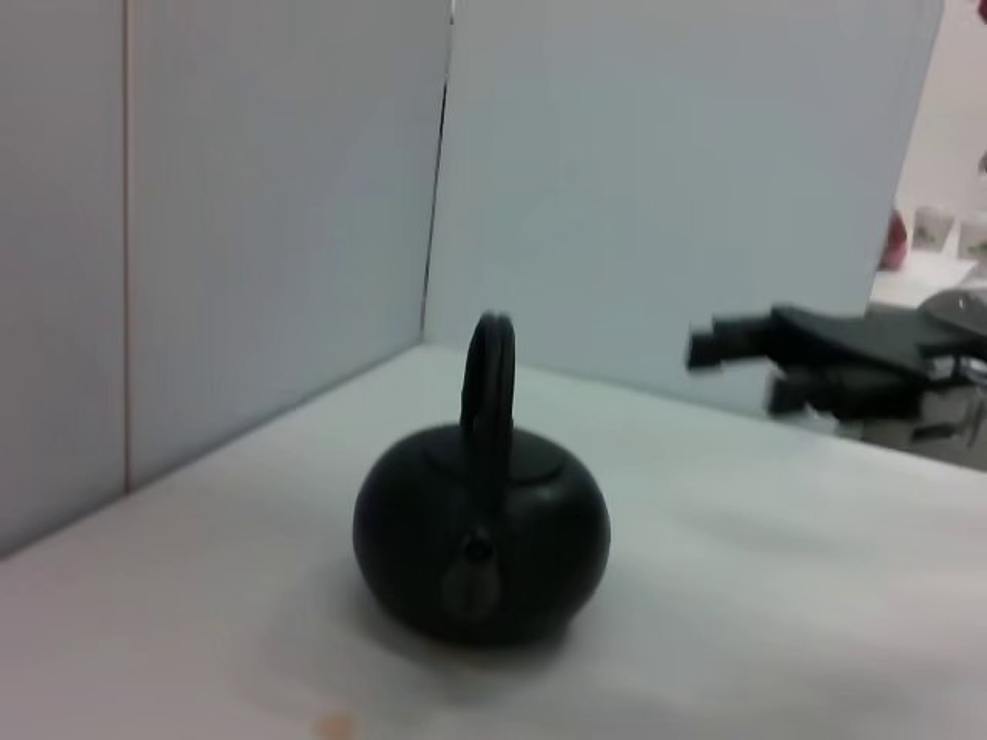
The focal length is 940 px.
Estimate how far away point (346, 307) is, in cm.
76.1
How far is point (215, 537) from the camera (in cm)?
53.1
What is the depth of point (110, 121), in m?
0.49
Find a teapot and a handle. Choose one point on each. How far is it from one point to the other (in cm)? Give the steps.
Teapot: at (481, 523), depth ≈ 40.5 cm
Handle: at (485, 420), depth ≈ 41.1 cm
Difference across the image ≈ 4.4 cm
Depth difference = 41.1 - 40.5 = 0.6 cm
Straight-line distance = sqrt(difference across the image^2 + depth difference^2) = sqrt(4.4^2 + 0.6^2) = 4.4 cm
